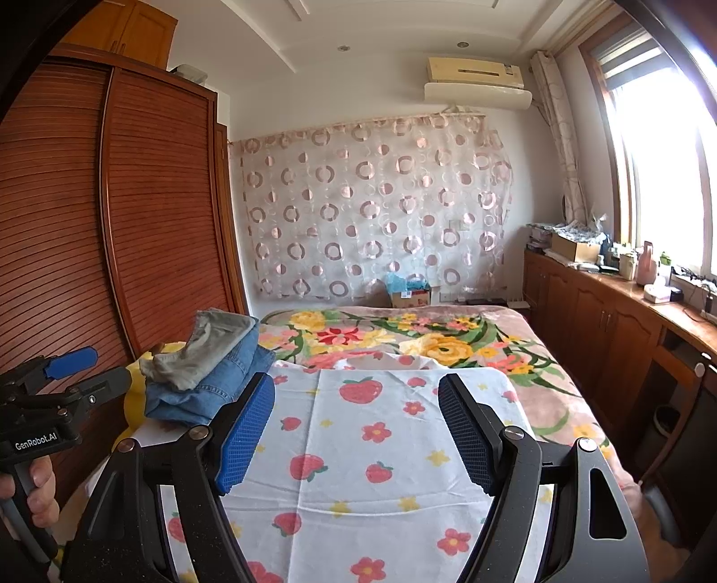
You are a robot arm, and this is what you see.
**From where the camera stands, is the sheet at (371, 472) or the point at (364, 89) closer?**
The sheet at (371, 472)

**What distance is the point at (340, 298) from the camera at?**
~2.26 metres

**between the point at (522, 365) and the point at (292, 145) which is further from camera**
The point at (292, 145)

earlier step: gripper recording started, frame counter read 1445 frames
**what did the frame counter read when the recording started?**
it read 1445 frames.

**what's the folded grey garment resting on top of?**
a blue denim garment

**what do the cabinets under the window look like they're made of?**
brown wood

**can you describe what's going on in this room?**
it's a bedroom with a bed under a floral cover, and a white cloth with strawberries and flowers is spread out in front. black gripper jaws with blue pads are in the foreground, and a hand holds another gripper at the left. there's a big sliding wardrobe on one side and a bright window over a long cabinet on the other.

